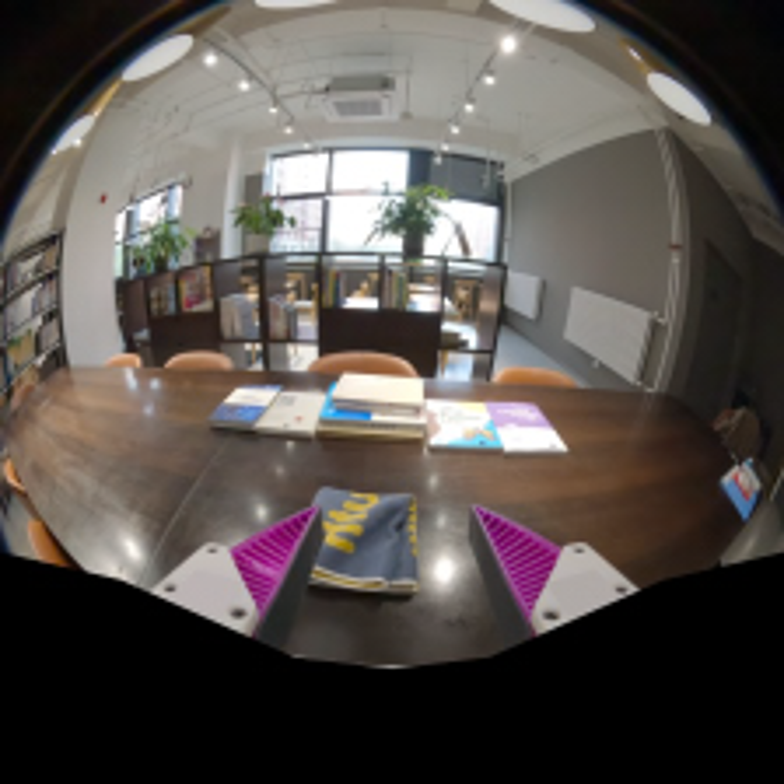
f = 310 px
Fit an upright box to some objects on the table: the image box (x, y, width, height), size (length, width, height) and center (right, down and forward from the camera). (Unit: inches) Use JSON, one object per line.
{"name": "folded dark gray cloth", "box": [312, 486, 104, 106], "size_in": [6.5, 6.1, 2.6], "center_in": [-1.8, 9.0, 16.9]}

